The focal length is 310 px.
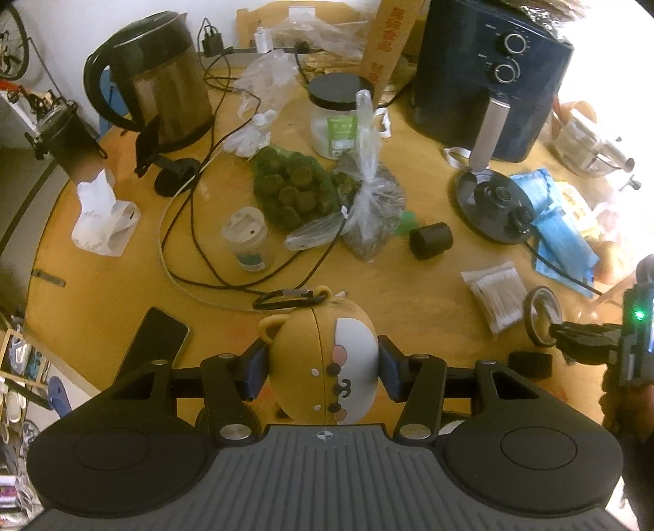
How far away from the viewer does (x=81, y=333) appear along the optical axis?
1.151 ft

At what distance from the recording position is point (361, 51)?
0.56 meters

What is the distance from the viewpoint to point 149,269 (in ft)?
1.29

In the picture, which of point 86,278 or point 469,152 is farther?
point 469,152

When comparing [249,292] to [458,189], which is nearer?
[249,292]

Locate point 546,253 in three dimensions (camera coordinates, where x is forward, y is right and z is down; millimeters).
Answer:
(385, 350, -30)

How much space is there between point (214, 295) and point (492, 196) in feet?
1.41

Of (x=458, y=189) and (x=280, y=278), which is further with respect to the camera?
(x=458, y=189)

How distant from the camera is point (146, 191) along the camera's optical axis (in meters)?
0.46

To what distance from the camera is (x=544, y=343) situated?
0.32 meters

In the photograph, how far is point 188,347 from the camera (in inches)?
13.61

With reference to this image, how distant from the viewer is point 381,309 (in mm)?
365

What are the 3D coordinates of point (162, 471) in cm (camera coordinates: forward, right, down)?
(4.3, -3.1, 3.8)

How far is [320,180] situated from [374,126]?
11.5 cm

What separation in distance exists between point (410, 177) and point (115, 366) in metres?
0.53

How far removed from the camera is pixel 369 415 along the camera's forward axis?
0.31 meters

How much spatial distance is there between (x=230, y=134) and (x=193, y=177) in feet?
0.34

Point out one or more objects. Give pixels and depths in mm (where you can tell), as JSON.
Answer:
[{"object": "round wooden table", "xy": [102, 261], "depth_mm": 402}, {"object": "yellow bear-shaped case", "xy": [325, 367], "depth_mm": 118}, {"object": "black carabiner", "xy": [290, 299]}, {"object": "air fryer", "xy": [490, 73], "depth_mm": 327}, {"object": "kettle", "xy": [159, 94], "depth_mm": 405}, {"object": "phone", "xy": [157, 343], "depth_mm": 336}]
